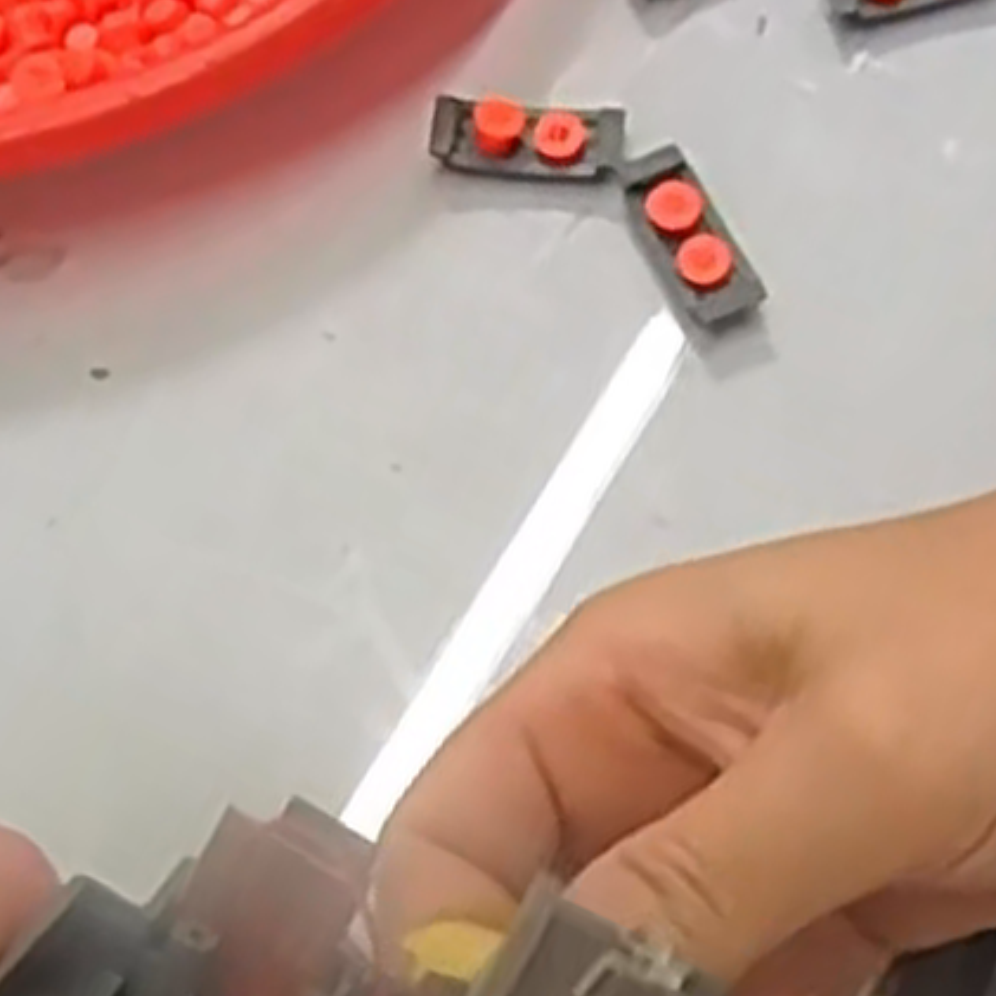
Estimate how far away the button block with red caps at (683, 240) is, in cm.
32.2
